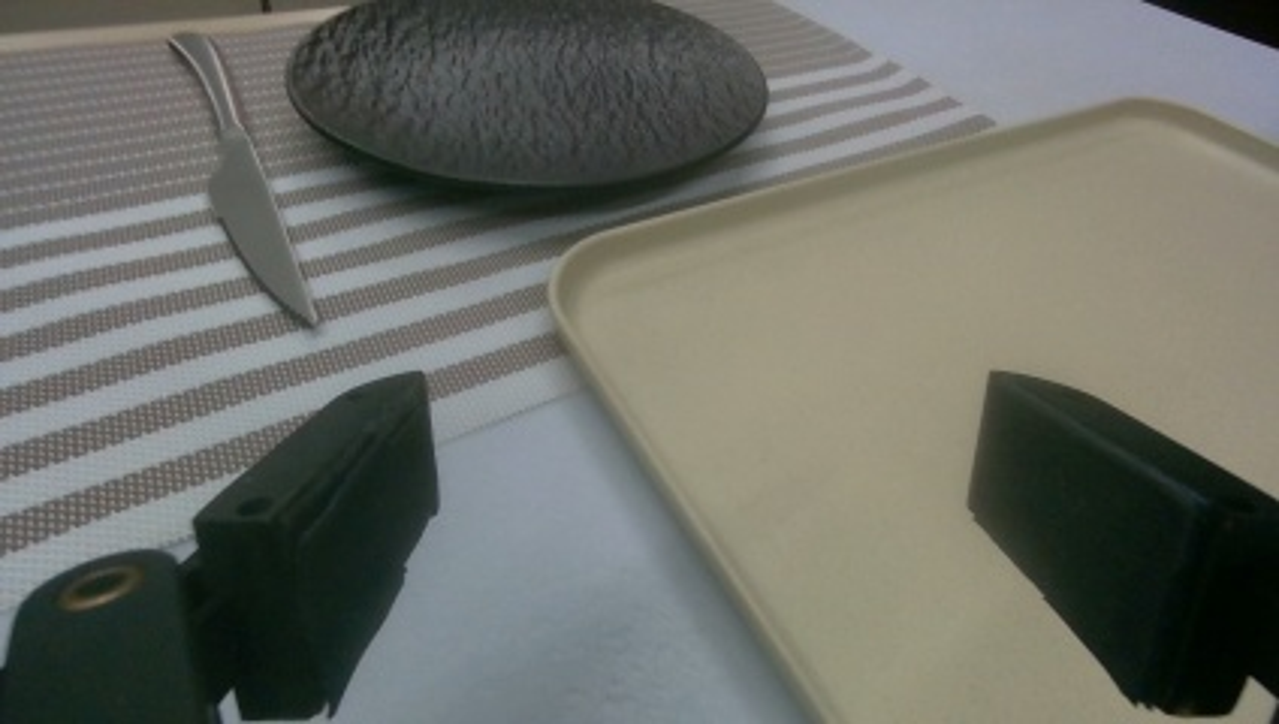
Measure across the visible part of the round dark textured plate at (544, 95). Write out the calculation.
Real span ≈ 20.1 cm
Edges: (291, 93), (767, 93)
Apparent span = 767 - 291 = 476 px
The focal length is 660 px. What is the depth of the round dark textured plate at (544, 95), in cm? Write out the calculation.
Depth = focal length * real span / apparent span = 660 * 20.1 / 476 = 27.9 cm
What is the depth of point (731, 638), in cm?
15.4
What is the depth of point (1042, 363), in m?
0.224
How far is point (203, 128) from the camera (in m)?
0.274
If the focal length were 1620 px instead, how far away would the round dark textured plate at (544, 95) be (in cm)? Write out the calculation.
Depth = focal length * real span / apparent span = 1620 * 20.1 / 476 = 68.4 cm
